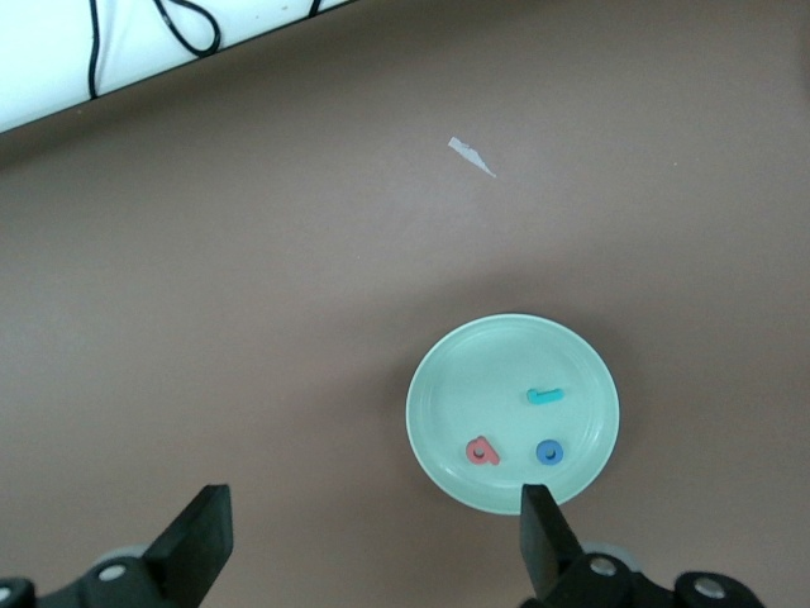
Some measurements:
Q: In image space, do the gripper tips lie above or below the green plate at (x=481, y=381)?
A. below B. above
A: A
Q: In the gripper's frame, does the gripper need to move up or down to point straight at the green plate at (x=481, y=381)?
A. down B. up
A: A
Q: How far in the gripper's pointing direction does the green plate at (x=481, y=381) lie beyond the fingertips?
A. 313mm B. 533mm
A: A
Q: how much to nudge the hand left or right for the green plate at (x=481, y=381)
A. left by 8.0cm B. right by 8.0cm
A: B
